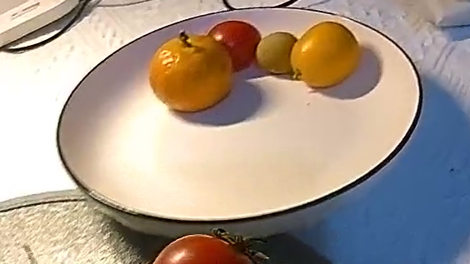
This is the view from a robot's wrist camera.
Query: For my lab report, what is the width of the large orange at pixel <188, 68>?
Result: Probably around 1.7 inches.
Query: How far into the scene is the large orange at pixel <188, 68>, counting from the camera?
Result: Close to 10.2 inches.
